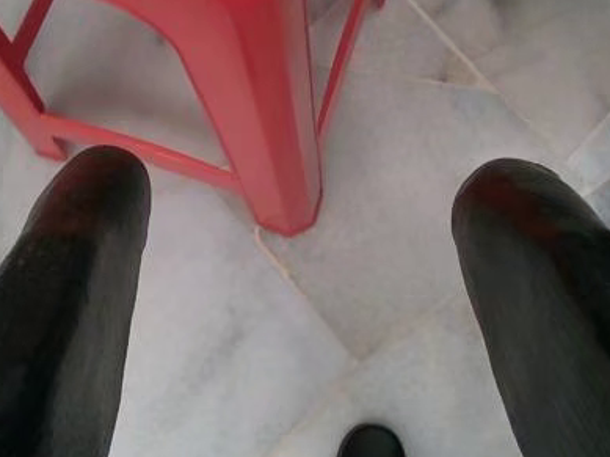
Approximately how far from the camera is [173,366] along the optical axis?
0.655 meters

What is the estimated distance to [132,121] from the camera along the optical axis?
694mm

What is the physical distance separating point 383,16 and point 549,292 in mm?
697

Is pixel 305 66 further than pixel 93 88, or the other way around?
pixel 93 88

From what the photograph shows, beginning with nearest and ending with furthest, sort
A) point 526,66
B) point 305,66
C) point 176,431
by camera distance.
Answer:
point 305,66 → point 176,431 → point 526,66

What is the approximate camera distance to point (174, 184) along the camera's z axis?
2.254 feet

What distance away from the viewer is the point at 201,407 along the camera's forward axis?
648 mm

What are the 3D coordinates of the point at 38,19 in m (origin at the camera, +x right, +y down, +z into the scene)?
(-0.261, -0.203, 0.587)

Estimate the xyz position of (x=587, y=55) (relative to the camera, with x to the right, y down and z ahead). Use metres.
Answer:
(0.312, -0.192, 0.714)

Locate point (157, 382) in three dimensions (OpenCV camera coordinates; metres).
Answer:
(-0.151, 0.155, 0.652)

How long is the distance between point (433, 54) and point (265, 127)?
366mm

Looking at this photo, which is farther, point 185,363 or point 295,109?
point 185,363

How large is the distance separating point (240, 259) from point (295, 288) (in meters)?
0.064

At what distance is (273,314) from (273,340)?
0.082 feet

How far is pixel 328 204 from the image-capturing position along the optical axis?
68.3cm

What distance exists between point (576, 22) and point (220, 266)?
18.99 inches

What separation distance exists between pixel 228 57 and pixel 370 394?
0.421 m

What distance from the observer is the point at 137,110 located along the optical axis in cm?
69.6

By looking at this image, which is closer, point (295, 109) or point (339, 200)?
point (295, 109)

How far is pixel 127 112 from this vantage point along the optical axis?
0.697m

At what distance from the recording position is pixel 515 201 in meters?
0.092

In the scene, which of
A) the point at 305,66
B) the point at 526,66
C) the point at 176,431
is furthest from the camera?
the point at 526,66

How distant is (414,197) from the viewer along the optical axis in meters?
0.685
